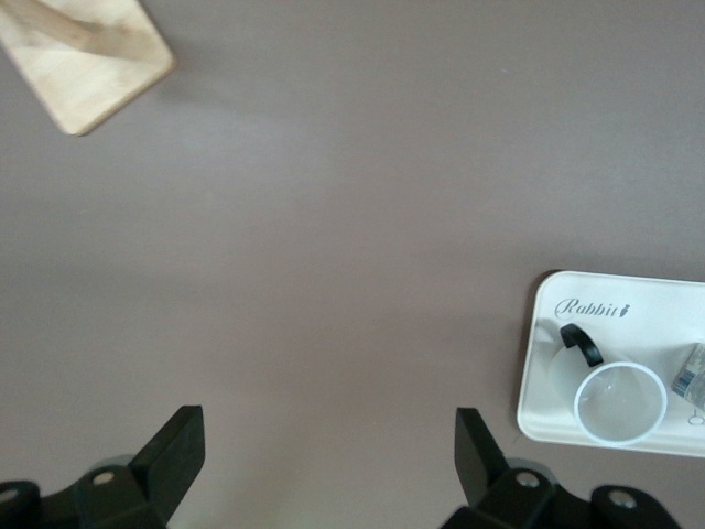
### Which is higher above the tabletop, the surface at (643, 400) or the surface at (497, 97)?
The surface at (643, 400).

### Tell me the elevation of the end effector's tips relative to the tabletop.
366 mm.

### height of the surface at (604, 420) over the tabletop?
55 mm.

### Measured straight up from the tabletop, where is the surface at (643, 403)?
67 mm.

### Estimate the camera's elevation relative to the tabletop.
516 mm.

